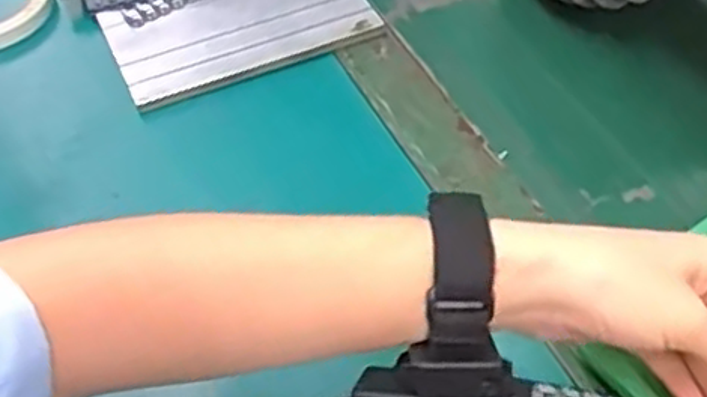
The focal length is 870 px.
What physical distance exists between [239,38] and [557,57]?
21.6 centimetres

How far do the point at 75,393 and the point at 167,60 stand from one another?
30.5 cm

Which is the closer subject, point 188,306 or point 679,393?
point 188,306

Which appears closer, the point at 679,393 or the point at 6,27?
the point at 679,393

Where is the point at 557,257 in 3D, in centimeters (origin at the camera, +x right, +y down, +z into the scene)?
(7.7, 2.3, 33.5)

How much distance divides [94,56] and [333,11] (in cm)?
17.1

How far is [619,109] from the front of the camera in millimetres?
566

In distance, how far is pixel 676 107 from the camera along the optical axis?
22.44 inches

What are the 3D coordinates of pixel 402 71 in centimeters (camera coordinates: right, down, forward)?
(3.2, -8.4, 58.9)

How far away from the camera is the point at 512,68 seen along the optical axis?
594mm

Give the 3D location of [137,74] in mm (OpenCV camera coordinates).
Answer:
(-146, -83, 581)

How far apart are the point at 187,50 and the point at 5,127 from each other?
132 mm

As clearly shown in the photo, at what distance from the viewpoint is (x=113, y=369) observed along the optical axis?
13.04 inches

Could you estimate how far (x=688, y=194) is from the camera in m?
0.514

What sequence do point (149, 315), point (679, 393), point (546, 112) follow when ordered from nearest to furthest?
1. point (149, 315)
2. point (679, 393)
3. point (546, 112)

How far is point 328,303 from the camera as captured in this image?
1.084 feet

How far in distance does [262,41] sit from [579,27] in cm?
22.2

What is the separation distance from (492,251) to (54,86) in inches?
14.63

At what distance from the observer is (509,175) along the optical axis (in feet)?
1.736

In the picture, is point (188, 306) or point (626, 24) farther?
point (626, 24)

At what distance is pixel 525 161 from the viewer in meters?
0.538

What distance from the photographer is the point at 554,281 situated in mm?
337

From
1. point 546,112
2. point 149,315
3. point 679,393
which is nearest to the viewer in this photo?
point 149,315
